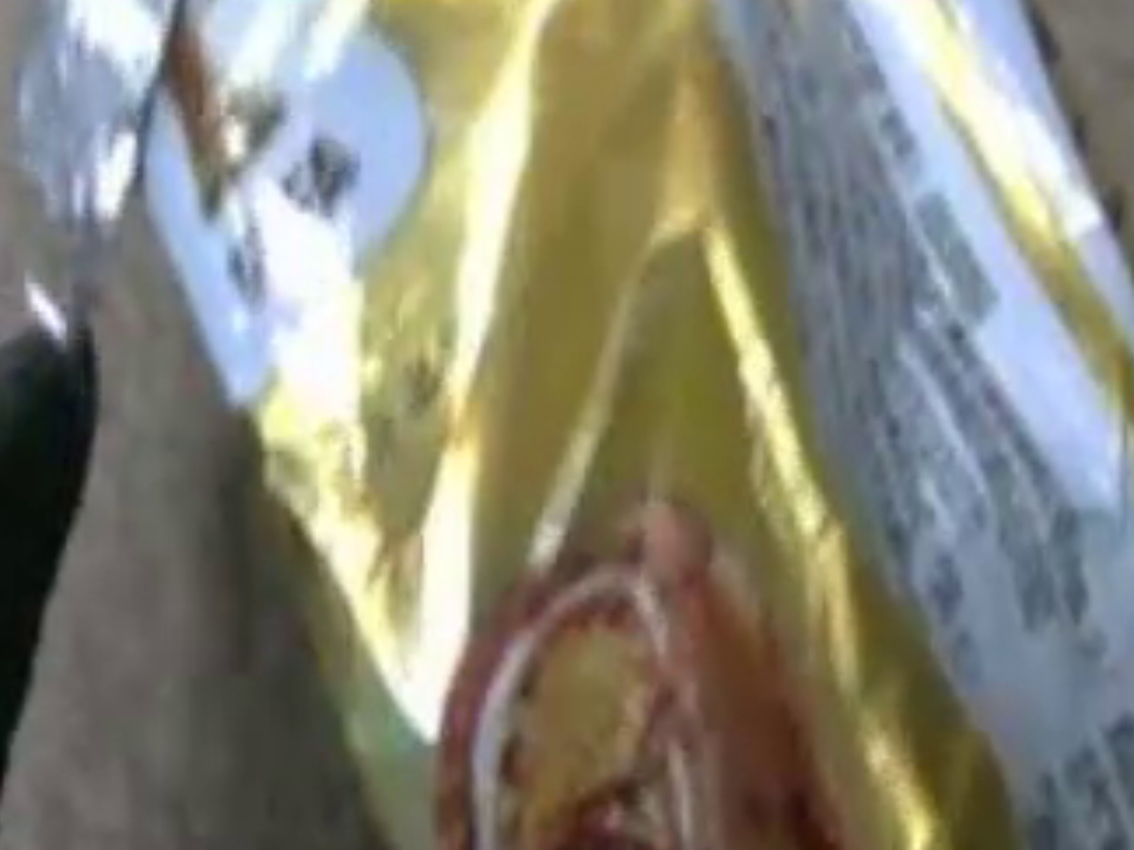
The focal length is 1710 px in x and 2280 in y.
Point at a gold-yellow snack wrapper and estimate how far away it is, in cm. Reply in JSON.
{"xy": [729, 508], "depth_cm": 10.6}
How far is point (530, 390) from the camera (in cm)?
10.8
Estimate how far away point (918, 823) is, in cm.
10.6
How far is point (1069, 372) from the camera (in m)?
0.123
